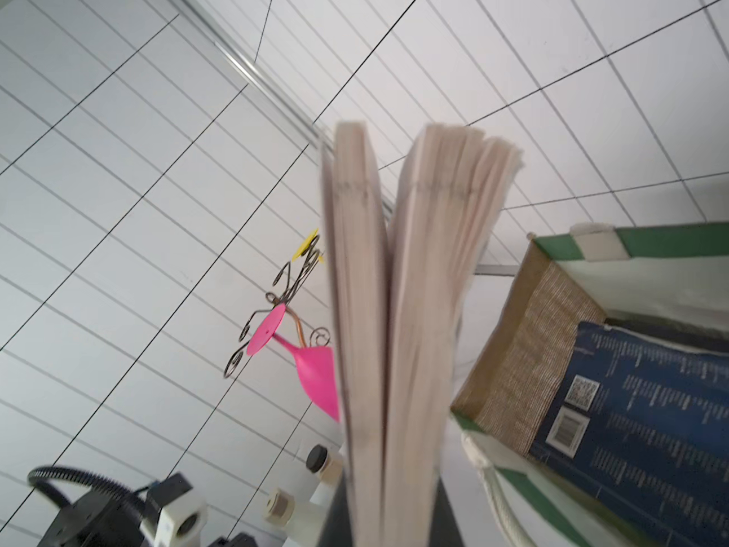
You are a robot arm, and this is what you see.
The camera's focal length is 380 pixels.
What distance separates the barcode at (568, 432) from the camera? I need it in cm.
It's 33.7cm away.
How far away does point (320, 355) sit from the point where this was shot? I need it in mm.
It's roughly 544mm from the lens.
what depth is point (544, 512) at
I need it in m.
Around 0.226m.
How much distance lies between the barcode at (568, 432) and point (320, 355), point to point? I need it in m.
They're about 0.321m apart.
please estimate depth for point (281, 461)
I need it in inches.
Estimated at 33.5in.
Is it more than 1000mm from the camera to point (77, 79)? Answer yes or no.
No.
